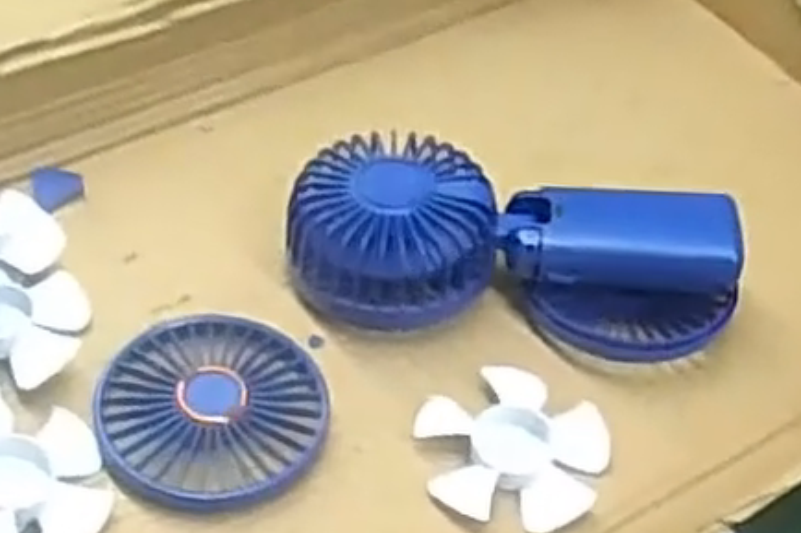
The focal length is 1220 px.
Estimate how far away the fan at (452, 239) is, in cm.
50.0
